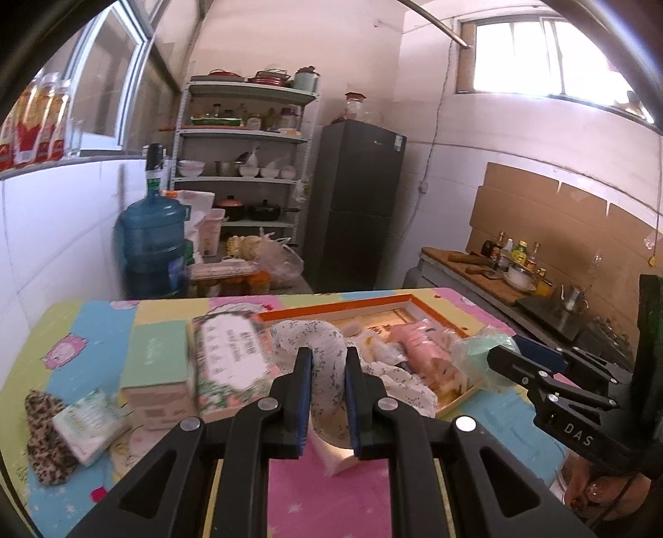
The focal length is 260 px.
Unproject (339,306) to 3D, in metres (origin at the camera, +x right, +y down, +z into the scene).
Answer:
(0.017, 0.028, 0.403)

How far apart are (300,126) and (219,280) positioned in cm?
167.3

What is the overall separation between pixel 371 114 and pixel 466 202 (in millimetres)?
1359

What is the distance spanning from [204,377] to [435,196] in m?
2.02

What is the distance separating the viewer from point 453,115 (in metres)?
1.47

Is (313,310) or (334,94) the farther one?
(334,94)

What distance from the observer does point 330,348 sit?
11.0 cm

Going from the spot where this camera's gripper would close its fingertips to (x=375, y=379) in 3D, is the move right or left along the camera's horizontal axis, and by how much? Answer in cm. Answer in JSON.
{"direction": "right", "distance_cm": 1.8}

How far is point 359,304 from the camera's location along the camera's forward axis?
422mm

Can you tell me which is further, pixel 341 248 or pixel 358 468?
pixel 341 248

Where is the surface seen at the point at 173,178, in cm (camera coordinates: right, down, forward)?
(-107.5, -76.5, 139.2)

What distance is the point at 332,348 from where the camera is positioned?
0.360 feet

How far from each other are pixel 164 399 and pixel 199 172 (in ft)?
5.98

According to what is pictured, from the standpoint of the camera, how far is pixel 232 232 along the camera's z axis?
1.90 m

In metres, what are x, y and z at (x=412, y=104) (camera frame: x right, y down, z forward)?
(0.773, -1.711, 1.806)

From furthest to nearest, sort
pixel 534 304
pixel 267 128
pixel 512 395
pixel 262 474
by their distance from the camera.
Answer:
pixel 267 128
pixel 534 304
pixel 512 395
pixel 262 474

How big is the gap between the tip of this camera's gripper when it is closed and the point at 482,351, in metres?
0.12

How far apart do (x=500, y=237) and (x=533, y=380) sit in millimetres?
1539

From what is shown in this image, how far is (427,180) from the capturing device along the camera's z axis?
182.7 cm

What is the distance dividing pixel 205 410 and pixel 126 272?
0.90 metres

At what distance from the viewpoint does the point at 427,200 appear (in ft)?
6.13

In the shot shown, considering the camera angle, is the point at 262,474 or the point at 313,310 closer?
the point at 262,474

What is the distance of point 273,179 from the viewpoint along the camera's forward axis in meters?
1.73

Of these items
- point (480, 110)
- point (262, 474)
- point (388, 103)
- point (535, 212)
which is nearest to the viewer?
point (262, 474)

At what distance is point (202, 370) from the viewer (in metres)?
0.20

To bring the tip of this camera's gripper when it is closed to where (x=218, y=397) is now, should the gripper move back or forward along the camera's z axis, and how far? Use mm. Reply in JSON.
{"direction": "forward", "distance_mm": 46}

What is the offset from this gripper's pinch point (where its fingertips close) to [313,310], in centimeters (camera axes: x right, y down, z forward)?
(-2.4, -0.3, 24.9)
